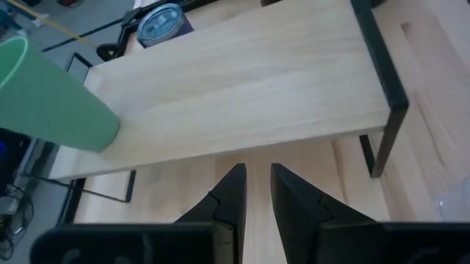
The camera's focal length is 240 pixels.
How far ahead, along the approach direction, is the green cup from the gripper fingers? Reply in plain English. Answer: The green cup is 0.124 meters ahead.
Which side of the fingers is the green cup on, and how far over? Reply in plain English. Answer: Should be 0.188 meters to the left.
